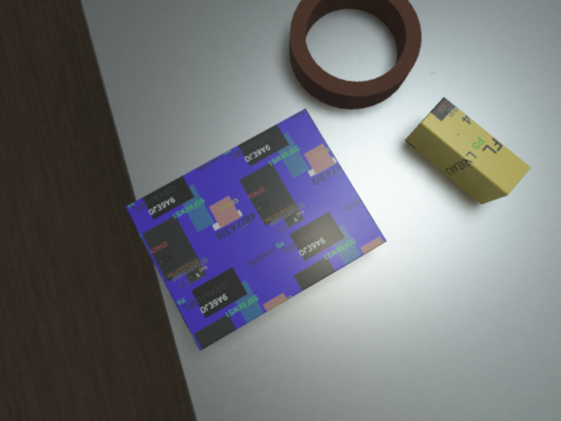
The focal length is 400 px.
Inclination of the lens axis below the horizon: 81°
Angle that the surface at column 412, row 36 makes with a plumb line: 90°
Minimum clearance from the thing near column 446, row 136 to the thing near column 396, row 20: 31 millimetres
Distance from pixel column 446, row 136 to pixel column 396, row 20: 107 millimetres
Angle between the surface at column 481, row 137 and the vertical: 90°
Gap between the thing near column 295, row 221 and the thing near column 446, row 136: 61 millimetres
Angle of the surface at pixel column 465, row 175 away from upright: 0°
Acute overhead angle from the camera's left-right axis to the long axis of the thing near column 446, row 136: 42°
